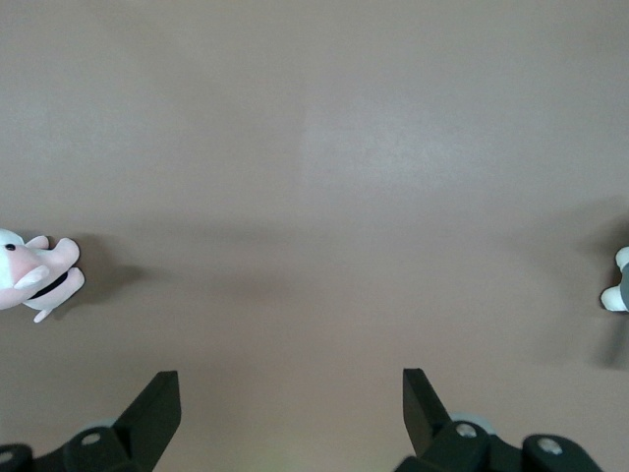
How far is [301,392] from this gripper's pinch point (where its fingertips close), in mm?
560

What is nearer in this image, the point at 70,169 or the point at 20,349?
the point at 70,169

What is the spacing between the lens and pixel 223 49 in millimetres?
598

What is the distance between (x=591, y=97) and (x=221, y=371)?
0.766 meters

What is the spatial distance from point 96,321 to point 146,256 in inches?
6.00

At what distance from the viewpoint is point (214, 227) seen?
63.9 centimetres

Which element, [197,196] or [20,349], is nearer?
[197,196]

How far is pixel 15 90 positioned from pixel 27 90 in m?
0.019

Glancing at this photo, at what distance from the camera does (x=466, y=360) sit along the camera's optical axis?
66.6 centimetres

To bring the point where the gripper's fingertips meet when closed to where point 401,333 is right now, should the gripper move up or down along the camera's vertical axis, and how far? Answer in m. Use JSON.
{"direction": "down", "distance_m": 0.108}

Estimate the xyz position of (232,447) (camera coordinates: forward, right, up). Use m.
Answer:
(0.699, -0.156, -0.389)

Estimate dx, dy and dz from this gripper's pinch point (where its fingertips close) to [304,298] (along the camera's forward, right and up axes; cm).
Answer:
(49.0, -1.1, -4.5)

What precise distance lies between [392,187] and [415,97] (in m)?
0.146

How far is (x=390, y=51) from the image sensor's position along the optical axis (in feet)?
1.953

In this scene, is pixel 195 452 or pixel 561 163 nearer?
pixel 561 163

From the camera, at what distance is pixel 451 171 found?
0.621m

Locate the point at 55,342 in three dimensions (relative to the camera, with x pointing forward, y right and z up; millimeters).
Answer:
(672, -467, -188)

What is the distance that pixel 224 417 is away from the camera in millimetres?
689

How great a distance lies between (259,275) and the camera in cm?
64.9

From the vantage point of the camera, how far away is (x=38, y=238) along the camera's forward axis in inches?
24.61

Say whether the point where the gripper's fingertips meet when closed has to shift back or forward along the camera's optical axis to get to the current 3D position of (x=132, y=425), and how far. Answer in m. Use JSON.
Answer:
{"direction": "back", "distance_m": 0.050}

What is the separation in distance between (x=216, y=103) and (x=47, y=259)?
0.353 metres

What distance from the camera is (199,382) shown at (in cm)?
68.0

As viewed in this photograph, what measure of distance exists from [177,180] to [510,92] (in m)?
0.557

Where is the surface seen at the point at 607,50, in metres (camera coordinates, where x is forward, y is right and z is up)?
(0.590, 0.455, 0.292)
